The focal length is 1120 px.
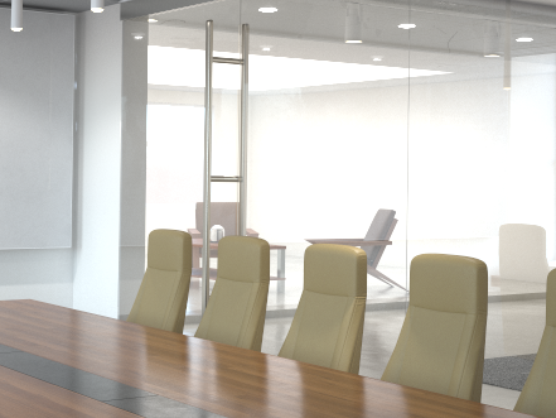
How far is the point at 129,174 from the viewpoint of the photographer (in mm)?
10999

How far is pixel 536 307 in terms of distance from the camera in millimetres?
7172

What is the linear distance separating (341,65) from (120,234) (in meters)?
3.57

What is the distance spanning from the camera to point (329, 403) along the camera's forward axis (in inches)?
172

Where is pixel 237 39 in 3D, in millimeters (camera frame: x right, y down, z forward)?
(-346, -1452, 9579)

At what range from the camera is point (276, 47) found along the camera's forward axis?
9163 millimetres

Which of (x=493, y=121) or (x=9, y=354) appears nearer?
(x=9, y=354)

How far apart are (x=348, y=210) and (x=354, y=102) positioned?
804 mm

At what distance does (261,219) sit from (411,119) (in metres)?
1.87

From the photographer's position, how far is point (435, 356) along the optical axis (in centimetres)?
531

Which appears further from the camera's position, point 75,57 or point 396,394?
point 75,57

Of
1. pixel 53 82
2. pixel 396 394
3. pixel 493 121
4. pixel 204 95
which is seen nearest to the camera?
pixel 396 394

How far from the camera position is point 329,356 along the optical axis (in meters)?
5.85

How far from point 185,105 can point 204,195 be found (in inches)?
40.4

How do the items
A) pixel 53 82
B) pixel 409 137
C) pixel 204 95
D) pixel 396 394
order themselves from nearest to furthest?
pixel 396 394
pixel 409 137
pixel 204 95
pixel 53 82

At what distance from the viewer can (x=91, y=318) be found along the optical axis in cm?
663

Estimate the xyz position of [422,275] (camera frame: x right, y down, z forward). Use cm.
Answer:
(68, 32, 545)

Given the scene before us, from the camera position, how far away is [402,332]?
217 inches

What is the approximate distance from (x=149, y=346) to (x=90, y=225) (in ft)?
20.4

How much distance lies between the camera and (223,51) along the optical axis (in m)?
9.74

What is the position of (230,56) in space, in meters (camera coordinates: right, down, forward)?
(-0.42, -1.32, 9.67)

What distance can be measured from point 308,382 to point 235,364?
0.50 meters
